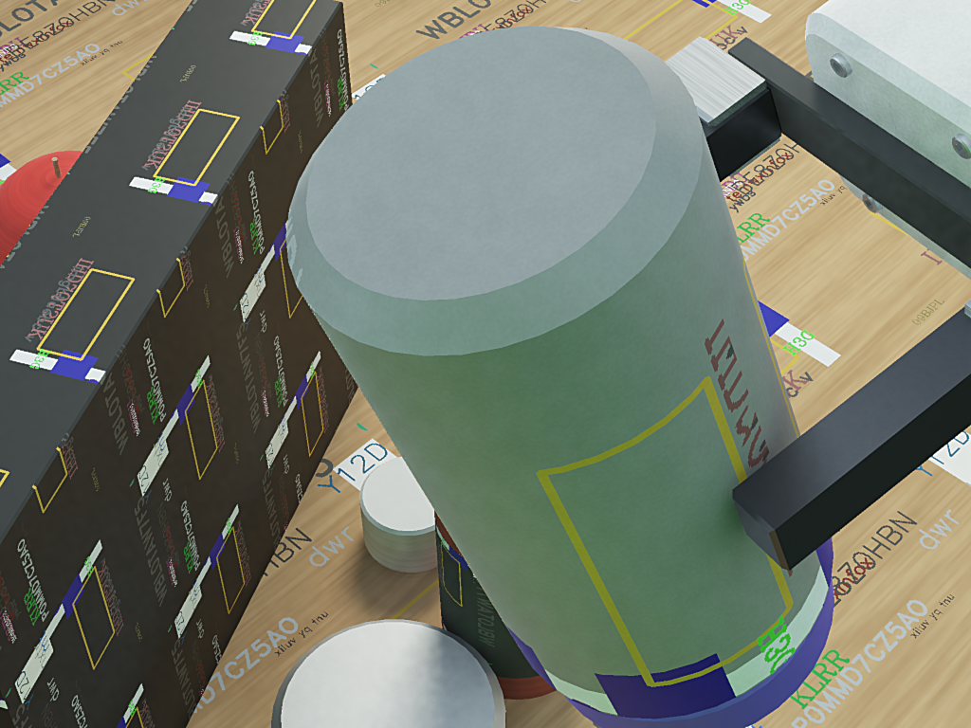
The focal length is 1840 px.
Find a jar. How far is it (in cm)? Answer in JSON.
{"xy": [569, 364], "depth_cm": 28.1}
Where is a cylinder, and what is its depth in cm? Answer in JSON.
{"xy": [397, 518], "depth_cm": 73.1}
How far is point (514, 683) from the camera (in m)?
0.70
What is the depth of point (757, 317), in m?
0.32
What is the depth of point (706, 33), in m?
0.98
